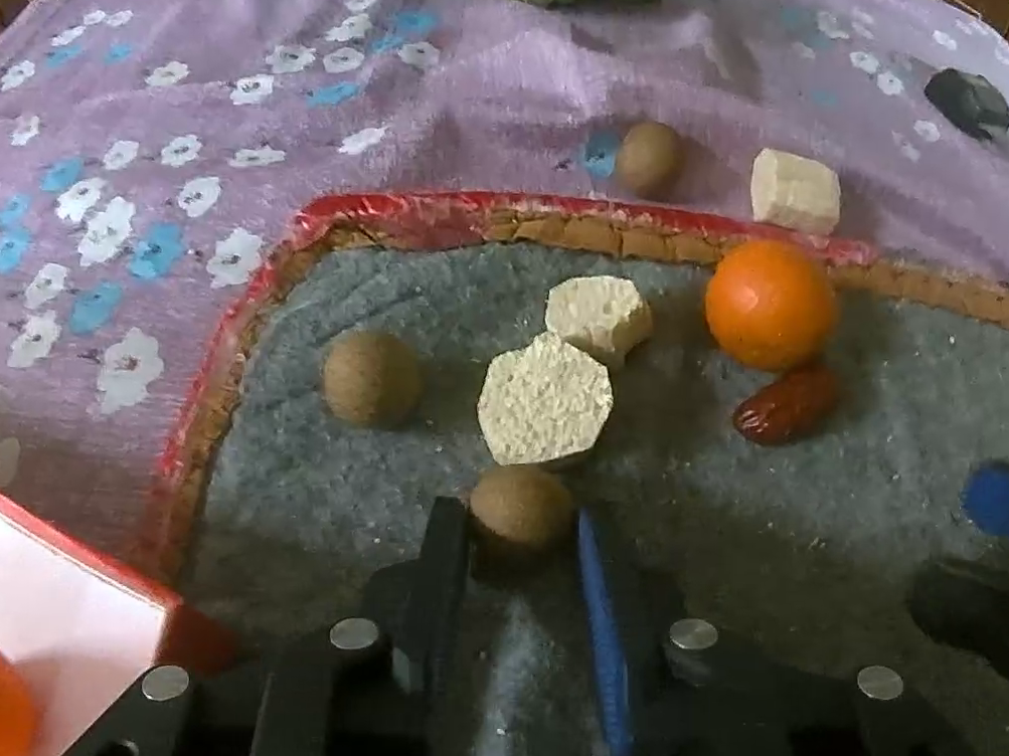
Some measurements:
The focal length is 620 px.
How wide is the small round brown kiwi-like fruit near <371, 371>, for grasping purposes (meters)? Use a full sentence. The physical width of the small round brown kiwi-like fruit near <371, 371> comes out to 0.022 m.
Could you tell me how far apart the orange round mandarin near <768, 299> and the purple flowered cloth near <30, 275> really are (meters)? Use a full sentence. The distance of the orange round mandarin near <768, 299> from the purple flowered cloth near <30, 275> is about 0.236 m.
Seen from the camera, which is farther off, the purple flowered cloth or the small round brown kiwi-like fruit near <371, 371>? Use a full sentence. Of the purple flowered cloth and the small round brown kiwi-like fruit near <371, 371>, the more remote from the camera is the purple flowered cloth.
